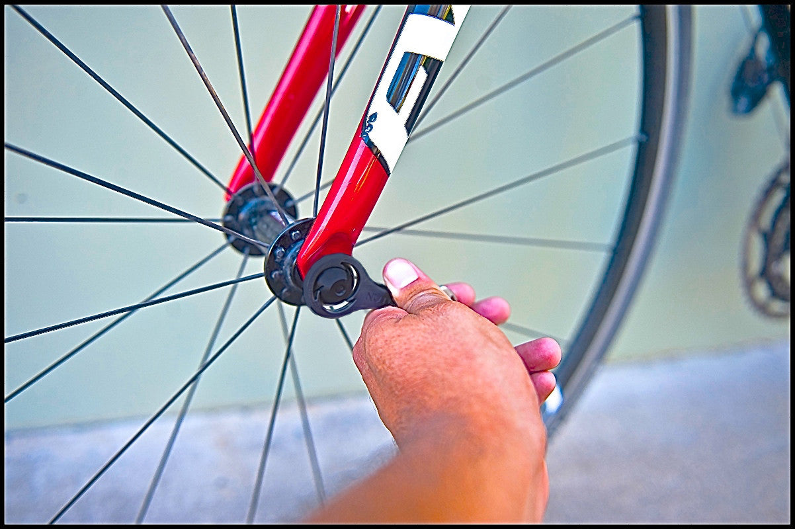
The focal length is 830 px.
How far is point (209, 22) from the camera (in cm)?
51.6
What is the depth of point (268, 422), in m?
0.63
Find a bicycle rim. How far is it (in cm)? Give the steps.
Position in the image: (425, 241)
Edges: (10, 269), (678, 141)
Size in pixels = sqrt((678 - 10)^2 + (269 - 141)^2) = 680 px
Actual size: about 46.8 cm
Distance = focal length * actual size / size in pixels = 830 * 46.8 / 680 = 57.1 cm
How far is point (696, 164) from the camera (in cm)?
65.1
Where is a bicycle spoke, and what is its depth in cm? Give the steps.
Position in the image: (511, 186)
Edges: (356, 243), (642, 138)
Size in pixels = sqrt((642 - 356)^2 + (243 - 138)^2) = 305 px
Actual size: about 22.5 cm
Distance = focal length * actual size / size in pixels = 830 * 22.5 / 305 = 61.2 cm
